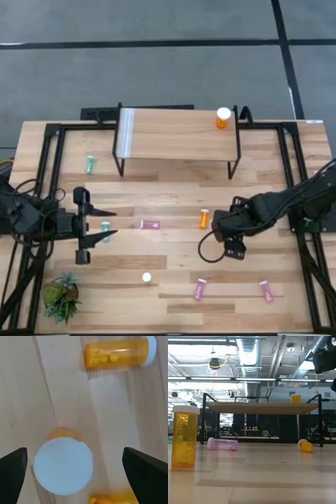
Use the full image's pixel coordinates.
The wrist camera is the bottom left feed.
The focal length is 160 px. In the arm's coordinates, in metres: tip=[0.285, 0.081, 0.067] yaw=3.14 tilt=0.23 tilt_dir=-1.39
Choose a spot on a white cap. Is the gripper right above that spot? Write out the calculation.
White cap: pixel (63, 465)
Going straight down, the gripper lands at: (75, 451)
Gap right in the image ≈ -0.009 m
Gap up in the image ≈ -0.010 m
Image right, in the arm's axes = (cos(yaw), sin(yaw)) = (cos(3.14), sin(3.14)) = (-1.000, 0.002)
Image up, in the arm's axes = (-sin(yaw), cos(yaw)) = (-0.002, -1.000)
Move = gap right · image right + gap up · image up = -0.009 · (-1.000, 0.002) + (-0.010) · (-0.002, -1.000) = (0.009, 0.010) m
Goal = tip + move = (0.285, 0.081) + (0.009, 0.010) = (0.294, 0.091) m
Distance to move = √(0.009² + 0.010²) = 0.013 m
Lined up (within 0.02 m)? 0.013 < 0.02, so yes
